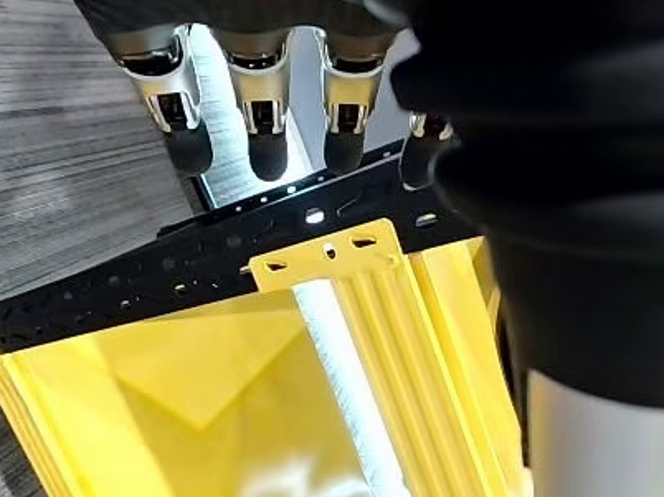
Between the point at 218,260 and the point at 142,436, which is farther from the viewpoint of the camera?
the point at 142,436

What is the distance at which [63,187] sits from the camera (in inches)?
31.82

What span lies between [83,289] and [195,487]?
1.059 ft

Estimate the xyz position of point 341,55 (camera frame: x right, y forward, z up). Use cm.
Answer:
(0.2, 14.7, 5.2)

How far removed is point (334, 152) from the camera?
0.640 ft

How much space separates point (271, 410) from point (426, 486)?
49.6cm

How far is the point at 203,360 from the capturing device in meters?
0.65

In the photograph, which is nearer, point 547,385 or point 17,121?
point 547,385

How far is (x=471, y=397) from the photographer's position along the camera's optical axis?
0.28 m

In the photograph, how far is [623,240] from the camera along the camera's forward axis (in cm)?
5.2

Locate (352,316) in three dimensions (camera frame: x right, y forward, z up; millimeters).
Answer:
(11, 281, -37)

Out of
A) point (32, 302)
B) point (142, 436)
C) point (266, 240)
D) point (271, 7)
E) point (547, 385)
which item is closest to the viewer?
point (547, 385)

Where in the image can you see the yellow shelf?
(245, 492)

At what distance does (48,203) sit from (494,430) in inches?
28.81

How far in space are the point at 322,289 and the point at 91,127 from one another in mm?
773

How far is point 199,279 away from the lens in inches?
12.63

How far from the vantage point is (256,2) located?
0.275 feet

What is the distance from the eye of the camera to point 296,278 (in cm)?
28.7
